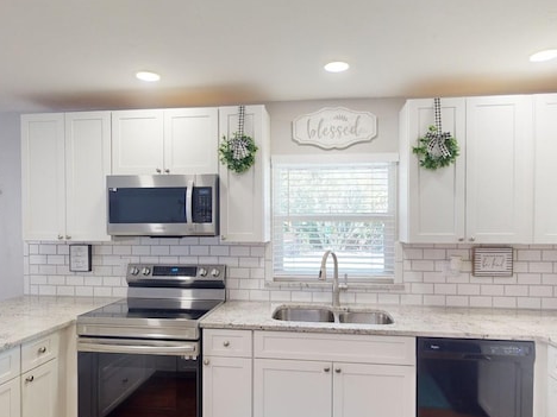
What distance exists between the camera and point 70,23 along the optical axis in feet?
5.75

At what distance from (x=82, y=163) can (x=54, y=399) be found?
156 centimetres

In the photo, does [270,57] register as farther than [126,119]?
No

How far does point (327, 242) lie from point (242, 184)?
80 cm

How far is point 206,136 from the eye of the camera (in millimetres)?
2590

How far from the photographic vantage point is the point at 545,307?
8.40 ft

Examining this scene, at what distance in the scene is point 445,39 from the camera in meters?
1.91

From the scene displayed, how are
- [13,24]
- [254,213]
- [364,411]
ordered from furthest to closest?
[254,213], [364,411], [13,24]

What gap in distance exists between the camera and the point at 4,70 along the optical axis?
228cm

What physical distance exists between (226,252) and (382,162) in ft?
4.44

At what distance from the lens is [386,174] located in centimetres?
279

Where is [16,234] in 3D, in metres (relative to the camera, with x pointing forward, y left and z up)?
(3.09, 2.18, -0.22)

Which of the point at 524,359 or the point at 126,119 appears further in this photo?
the point at 126,119

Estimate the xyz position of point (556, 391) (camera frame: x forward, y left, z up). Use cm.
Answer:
(187, -143, -95)

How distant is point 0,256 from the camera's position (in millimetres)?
3103

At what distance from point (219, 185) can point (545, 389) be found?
2249mm

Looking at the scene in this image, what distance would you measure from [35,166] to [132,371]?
1.65 meters

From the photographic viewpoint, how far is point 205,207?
2469mm

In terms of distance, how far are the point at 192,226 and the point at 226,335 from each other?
2.43 feet

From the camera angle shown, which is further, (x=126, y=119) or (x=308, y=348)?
(x=126, y=119)

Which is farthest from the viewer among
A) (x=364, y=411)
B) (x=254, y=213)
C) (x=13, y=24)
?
(x=254, y=213)

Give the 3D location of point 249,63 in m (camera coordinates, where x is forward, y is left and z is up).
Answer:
(2.18, 0.17, 0.83)

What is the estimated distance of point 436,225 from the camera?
2.41m
